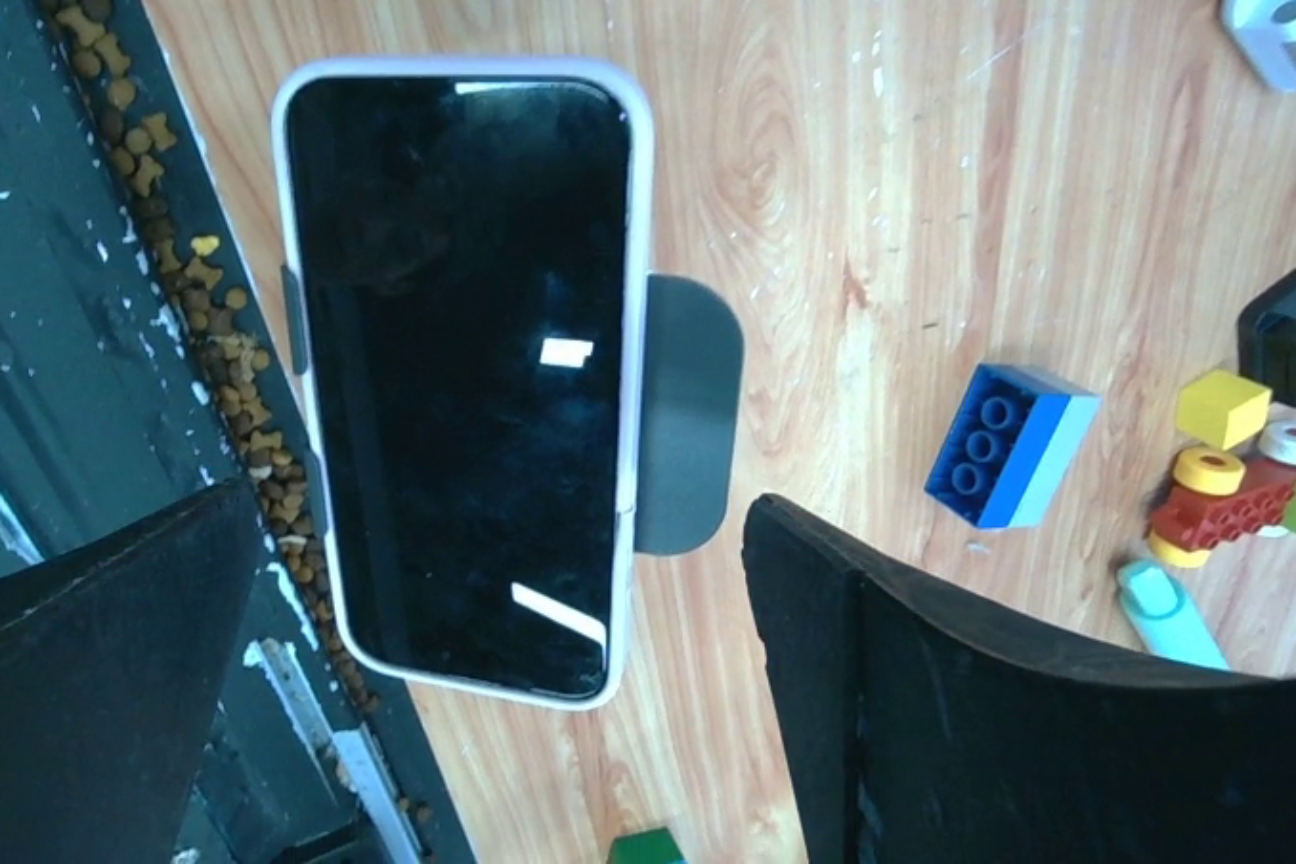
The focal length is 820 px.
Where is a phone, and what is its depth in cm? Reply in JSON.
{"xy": [467, 165], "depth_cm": 15.5}
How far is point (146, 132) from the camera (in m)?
0.220
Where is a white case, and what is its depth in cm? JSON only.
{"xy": [432, 65], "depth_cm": 14.9}
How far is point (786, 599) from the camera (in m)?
0.122
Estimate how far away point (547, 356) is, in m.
0.167
